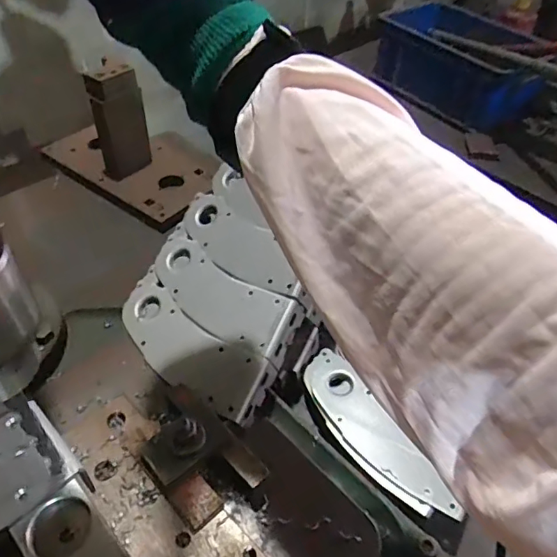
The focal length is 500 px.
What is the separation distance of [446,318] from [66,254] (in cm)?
57.9

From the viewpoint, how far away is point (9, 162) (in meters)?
1.106

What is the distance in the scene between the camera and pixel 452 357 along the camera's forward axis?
195mm

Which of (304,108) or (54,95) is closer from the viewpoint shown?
(304,108)

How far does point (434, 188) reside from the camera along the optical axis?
19.6cm

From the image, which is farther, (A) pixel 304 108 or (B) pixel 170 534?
(B) pixel 170 534

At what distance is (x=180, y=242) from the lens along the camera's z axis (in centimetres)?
54.6

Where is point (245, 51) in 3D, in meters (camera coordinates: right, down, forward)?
(-0.015, -0.103, 0.229)

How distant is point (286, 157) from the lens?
22.5 cm

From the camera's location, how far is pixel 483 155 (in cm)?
89.9

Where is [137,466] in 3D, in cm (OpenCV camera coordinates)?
(-10.8, 14.4, 38.4)

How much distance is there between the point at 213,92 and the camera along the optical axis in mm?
239

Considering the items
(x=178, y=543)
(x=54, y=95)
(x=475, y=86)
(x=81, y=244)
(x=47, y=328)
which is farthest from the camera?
(x=54, y=95)

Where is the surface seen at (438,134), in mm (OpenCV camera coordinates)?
(324, -293, 1028)

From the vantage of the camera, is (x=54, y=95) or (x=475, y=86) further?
(x=54, y=95)

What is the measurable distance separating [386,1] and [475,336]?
1.825 meters

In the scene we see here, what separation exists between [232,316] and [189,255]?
9.7 centimetres

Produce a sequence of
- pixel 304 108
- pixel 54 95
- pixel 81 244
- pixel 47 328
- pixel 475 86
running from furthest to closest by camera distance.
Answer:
1. pixel 54 95
2. pixel 475 86
3. pixel 81 244
4. pixel 47 328
5. pixel 304 108

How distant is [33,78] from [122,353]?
34.72 inches

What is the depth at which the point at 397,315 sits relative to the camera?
0.678 ft

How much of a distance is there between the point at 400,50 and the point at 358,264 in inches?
36.66

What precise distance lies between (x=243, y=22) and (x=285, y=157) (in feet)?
0.215

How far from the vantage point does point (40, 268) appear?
2.084ft
